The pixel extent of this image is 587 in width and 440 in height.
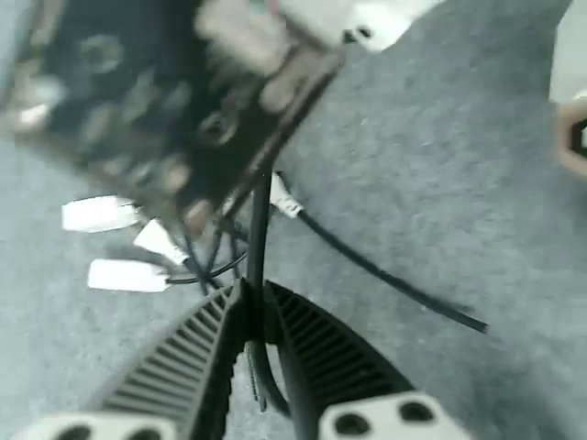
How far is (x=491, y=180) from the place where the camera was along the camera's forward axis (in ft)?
0.763

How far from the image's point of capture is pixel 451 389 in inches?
9.45

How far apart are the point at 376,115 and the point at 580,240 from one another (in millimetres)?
130

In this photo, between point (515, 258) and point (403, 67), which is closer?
point (515, 258)

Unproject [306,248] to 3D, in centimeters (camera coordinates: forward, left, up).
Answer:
(27.5, -1.0, -1.9)

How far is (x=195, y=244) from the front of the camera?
31.0cm

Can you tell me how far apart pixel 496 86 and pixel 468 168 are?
0.154 feet

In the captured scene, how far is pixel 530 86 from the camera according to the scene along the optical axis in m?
0.225

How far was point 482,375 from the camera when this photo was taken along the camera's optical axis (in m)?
0.234

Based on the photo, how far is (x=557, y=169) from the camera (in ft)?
0.723

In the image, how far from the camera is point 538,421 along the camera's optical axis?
0.223 meters

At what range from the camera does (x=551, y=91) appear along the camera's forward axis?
0.217 metres

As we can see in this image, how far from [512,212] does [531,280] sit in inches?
1.51

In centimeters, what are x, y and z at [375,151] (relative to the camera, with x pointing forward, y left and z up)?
(25.8, -5.2, 4.3)

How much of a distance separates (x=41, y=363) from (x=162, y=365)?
360mm

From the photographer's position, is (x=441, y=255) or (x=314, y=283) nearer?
(x=441, y=255)

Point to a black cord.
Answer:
(259, 221)

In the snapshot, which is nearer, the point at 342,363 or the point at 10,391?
the point at 342,363
